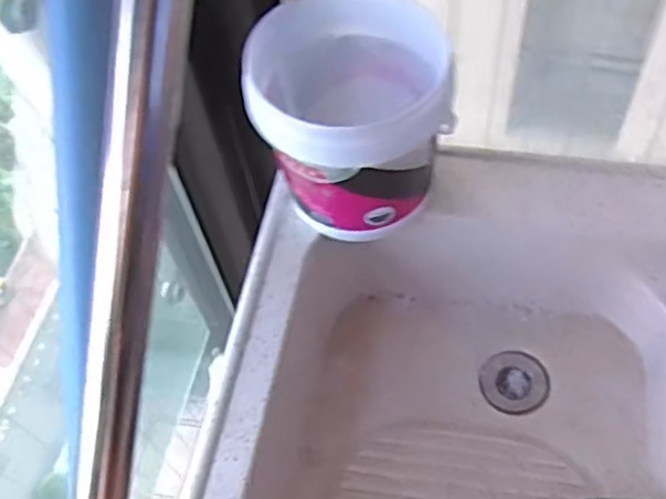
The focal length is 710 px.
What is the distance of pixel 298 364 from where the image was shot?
2.092 ft

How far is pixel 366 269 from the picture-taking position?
27.18 inches

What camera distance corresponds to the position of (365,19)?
56.5cm

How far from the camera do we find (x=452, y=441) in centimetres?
59.9

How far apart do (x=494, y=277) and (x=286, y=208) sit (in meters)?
0.21

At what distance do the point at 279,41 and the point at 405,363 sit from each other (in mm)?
298

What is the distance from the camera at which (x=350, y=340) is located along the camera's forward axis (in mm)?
667

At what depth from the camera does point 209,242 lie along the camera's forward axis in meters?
0.74

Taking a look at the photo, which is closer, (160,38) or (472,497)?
(160,38)

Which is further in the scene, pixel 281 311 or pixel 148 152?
pixel 281 311

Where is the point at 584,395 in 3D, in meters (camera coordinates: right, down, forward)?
(0.230, 0.133, 0.623)

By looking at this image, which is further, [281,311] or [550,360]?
[550,360]

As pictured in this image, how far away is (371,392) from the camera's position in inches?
25.12

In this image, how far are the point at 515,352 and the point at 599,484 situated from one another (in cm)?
14.1

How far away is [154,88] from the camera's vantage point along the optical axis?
0.920ft

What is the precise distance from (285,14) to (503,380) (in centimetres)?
36.0

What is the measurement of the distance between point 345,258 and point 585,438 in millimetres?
278

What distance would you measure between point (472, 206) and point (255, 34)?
0.22 m

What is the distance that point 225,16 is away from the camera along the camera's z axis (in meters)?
0.55

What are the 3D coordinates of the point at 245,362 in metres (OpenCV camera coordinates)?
(-0.065, 0.086, 0.535)

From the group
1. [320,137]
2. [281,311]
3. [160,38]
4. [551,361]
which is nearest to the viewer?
[160,38]

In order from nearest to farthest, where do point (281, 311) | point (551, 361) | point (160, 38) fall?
point (160, 38)
point (281, 311)
point (551, 361)

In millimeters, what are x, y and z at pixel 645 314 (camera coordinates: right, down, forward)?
(278, 57, 608)
